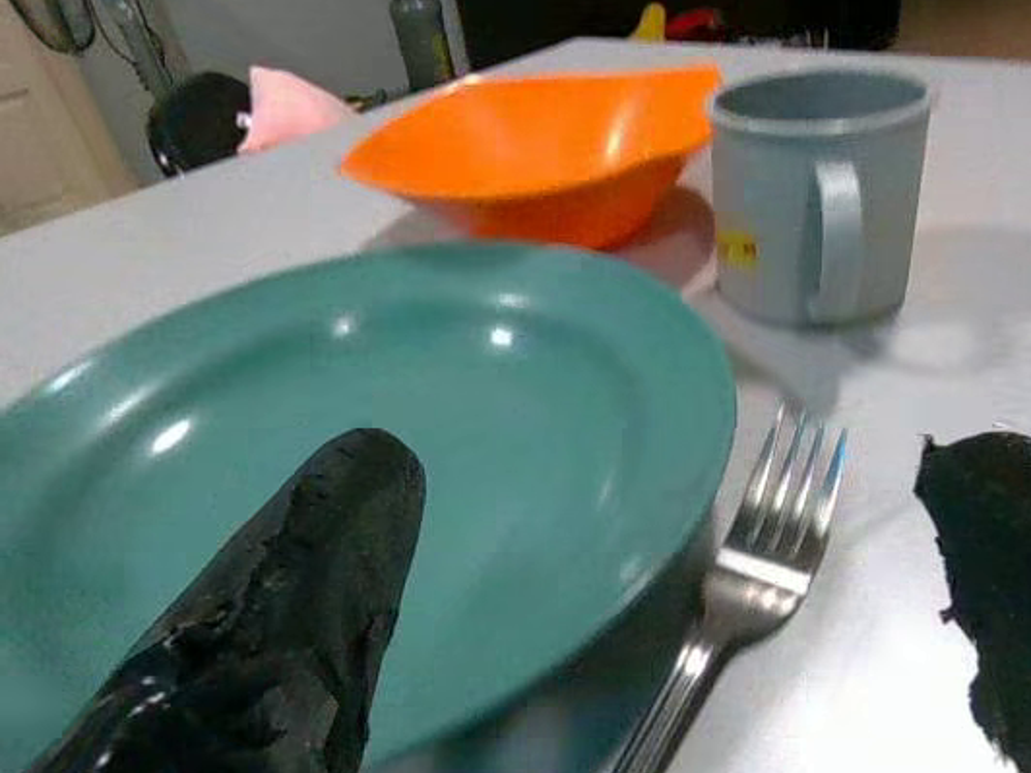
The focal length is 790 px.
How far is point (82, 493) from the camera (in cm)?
23.3
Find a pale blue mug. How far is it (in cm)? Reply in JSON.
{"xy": [816, 150], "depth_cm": 24.4}
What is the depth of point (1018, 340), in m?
0.270
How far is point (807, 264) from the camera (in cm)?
26.9
